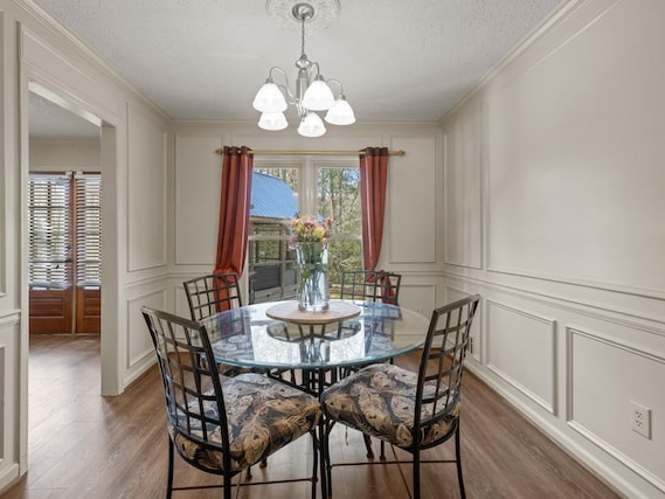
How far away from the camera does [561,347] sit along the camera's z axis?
7.38 feet

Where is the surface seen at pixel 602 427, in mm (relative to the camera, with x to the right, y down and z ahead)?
(1359, 896, 1946)

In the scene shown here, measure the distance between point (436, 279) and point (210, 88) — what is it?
9.47ft

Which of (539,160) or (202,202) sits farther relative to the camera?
(202,202)

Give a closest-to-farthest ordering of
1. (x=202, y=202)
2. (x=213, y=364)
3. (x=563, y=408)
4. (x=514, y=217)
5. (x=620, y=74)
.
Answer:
(x=213, y=364) < (x=620, y=74) < (x=563, y=408) < (x=514, y=217) < (x=202, y=202)

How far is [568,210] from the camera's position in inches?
85.7

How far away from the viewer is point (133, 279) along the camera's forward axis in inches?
125

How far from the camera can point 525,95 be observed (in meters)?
2.58

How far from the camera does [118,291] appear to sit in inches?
115

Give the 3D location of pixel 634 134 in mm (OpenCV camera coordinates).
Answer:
(1360, -517, 1749)

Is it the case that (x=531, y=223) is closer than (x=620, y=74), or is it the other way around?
(x=620, y=74)

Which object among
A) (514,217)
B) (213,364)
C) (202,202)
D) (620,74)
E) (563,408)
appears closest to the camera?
(213,364)

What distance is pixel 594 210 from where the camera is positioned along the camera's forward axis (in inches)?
78.2

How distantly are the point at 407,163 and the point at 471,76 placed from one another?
1.16 metres

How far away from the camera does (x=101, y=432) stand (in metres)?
2.33

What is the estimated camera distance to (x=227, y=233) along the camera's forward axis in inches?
152

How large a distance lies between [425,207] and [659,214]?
8.20 feet

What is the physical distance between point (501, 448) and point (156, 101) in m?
3.81

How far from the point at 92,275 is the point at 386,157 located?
12.8ft

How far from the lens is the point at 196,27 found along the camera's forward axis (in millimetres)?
2252

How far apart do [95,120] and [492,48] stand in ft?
9.46

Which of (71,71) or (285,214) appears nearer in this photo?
(71,71)

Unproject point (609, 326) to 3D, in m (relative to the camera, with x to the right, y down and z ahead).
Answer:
(1.36, 0.38, 1.90)
